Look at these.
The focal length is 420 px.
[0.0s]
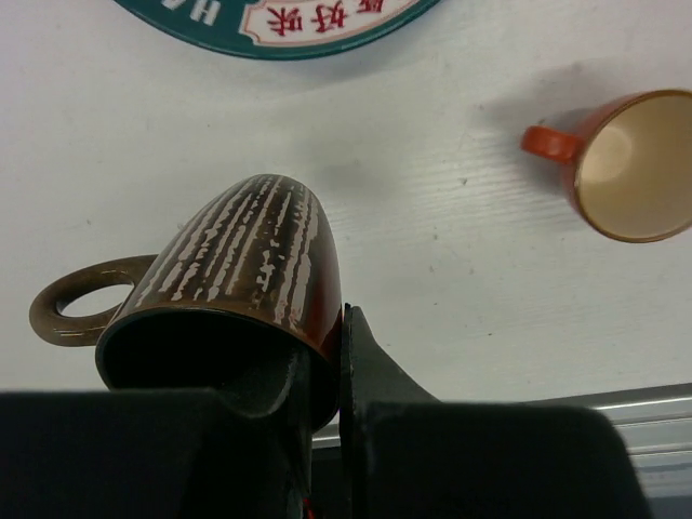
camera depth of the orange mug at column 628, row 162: 8.7 inches.
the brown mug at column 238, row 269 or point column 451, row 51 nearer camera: The brown mug at column 238, row 269.
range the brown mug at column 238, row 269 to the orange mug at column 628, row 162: 8.5 inches.
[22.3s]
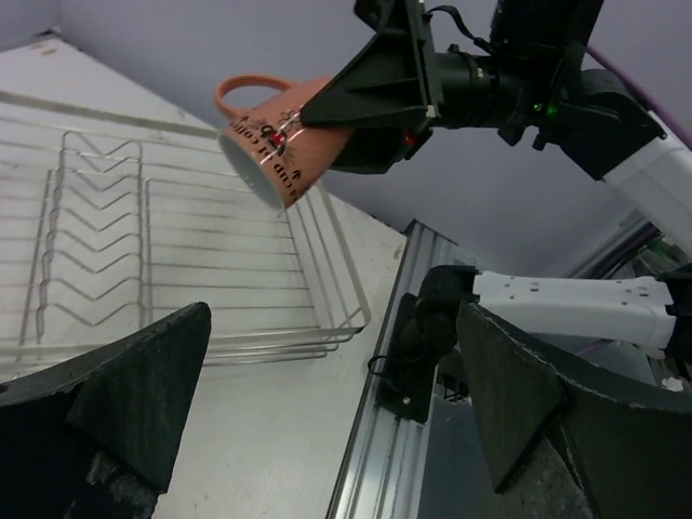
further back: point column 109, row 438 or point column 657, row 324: Point column 657, row 324.
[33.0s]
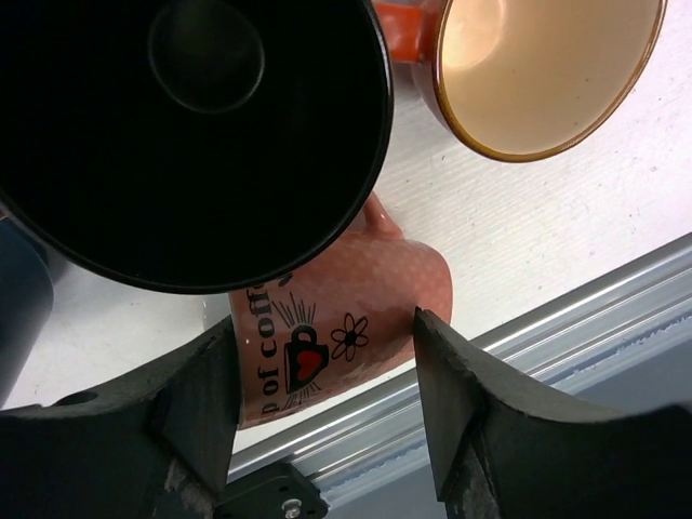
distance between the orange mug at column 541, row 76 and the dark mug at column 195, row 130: 4.5 inches.
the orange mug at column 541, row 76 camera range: 5.4 inches.
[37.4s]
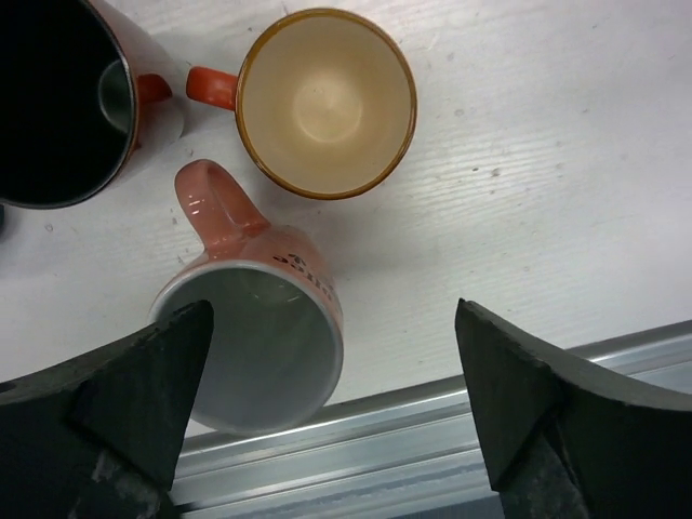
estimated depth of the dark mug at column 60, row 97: 6.4 inches.
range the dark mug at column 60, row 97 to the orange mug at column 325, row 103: 4.2 inches.
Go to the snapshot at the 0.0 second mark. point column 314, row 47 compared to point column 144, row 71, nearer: Point column 314, row 47.
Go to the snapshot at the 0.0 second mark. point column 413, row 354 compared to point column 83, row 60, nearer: Point column 83, row 60.
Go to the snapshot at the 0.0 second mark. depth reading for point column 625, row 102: 6.7 inches.
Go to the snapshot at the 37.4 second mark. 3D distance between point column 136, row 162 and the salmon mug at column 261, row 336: 3.5 inches.
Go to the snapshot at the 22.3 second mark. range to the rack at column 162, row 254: 20.6 inches.
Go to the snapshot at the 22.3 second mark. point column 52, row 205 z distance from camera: 19.6 inches.
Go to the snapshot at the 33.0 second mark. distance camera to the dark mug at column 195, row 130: 5.2 inches.
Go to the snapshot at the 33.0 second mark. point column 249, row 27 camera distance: 5.1 inches.
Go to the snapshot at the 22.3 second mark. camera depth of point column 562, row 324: 17.4 inches.
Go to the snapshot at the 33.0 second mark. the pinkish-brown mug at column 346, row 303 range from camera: 5.1 inches.
